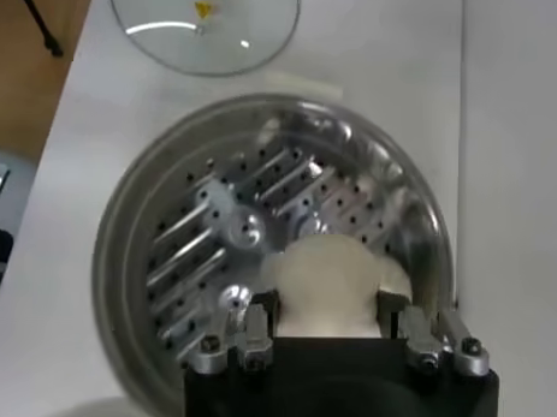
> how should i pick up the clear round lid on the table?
lift it gently and keep it steady, since it looks like glass and could break if dropped.
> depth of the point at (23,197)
1.022 m
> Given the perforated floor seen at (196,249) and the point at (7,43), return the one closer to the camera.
the perforated floor seen at (196,249)
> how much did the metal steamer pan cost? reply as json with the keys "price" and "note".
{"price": null, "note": "can't tell the price from a photo"}
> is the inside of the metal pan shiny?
yes, it's shiny.
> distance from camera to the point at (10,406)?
0.469 m
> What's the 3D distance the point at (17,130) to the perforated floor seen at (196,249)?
1.224 m
